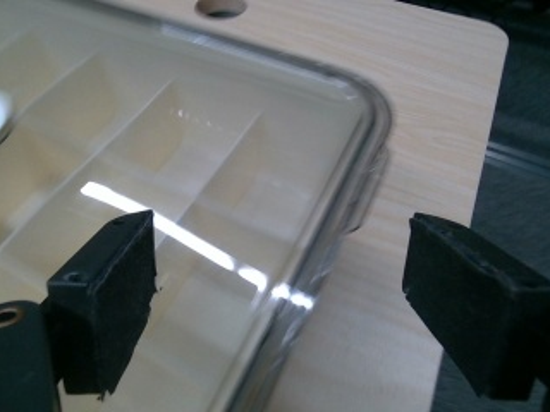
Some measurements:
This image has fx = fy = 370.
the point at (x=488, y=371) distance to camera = 74 mm
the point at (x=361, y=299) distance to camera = 198 mm
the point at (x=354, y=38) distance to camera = 333 mm
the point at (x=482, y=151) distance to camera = 262 mm
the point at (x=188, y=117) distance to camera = 243 mm
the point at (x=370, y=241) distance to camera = 218 mm
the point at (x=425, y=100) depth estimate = 290 mm
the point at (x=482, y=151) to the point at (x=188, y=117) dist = 198 mm
